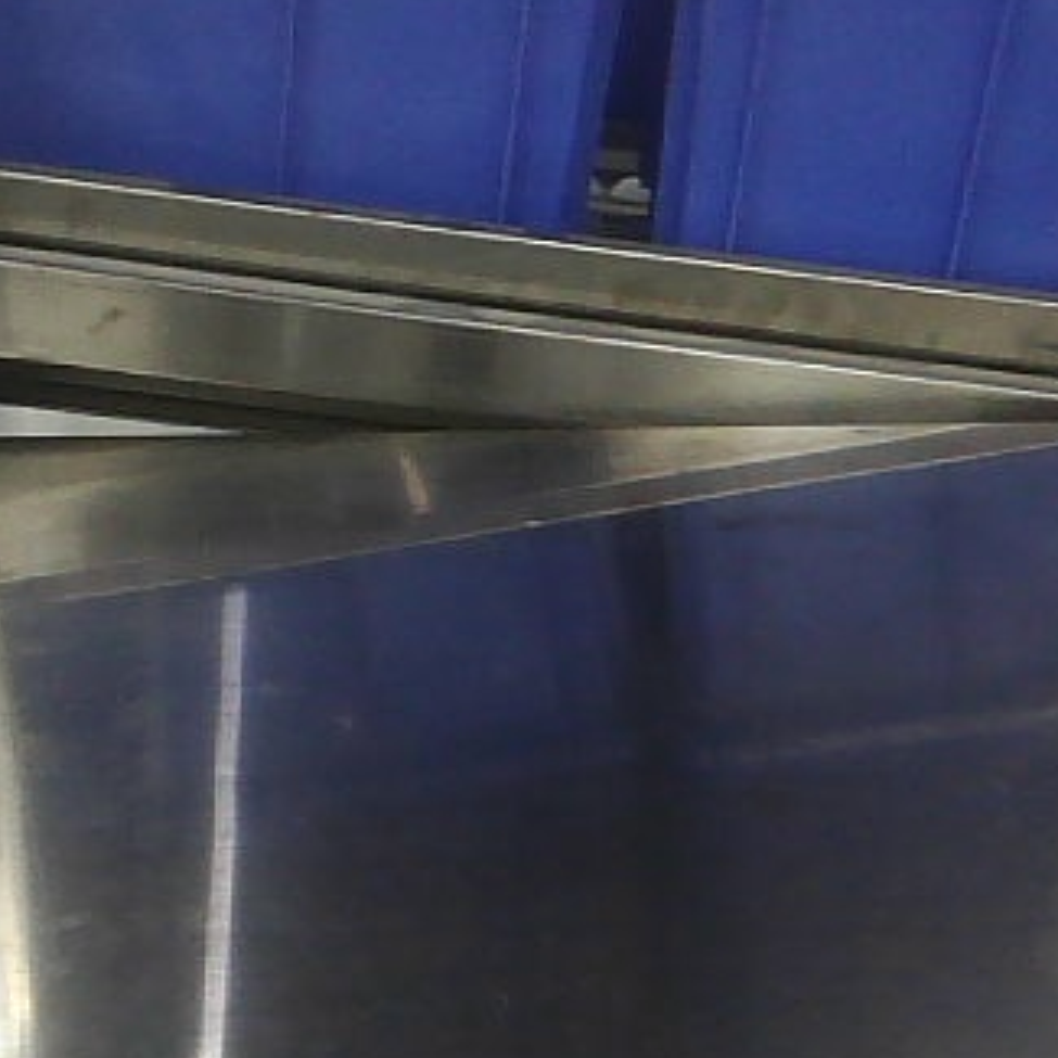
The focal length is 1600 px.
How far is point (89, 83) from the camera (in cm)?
71.0
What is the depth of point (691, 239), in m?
0.72
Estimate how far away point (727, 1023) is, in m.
0.30
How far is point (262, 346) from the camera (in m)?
0.65
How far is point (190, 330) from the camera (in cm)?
64.8
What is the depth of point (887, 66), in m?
0.69
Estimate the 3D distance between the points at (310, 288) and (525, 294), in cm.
9.2
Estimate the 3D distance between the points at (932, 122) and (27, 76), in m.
0.40
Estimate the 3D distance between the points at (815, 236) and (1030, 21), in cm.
12.4
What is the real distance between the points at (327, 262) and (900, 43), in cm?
26.2
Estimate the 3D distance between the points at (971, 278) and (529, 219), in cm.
20.2
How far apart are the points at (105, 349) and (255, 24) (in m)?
0.17
